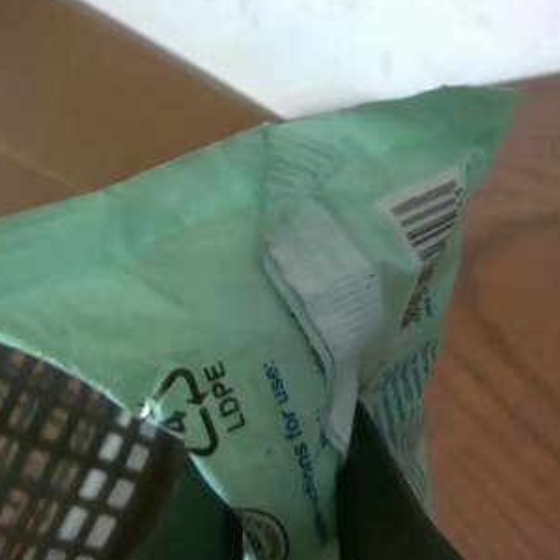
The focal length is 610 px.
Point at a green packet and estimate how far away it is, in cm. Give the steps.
Location: (230, 286)
Edge pixels: (209, 148), (335, 511)
Size in the image = √((335 - 209)² + (511 - 148)²) = 384 px
True size ≈ 4.8 cm
Depth = focal length × true size / size in the image = 610 × 4.8 / 384 = 7.6 cm
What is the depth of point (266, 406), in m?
0.071
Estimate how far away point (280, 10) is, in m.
0.406
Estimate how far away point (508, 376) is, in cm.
22.2
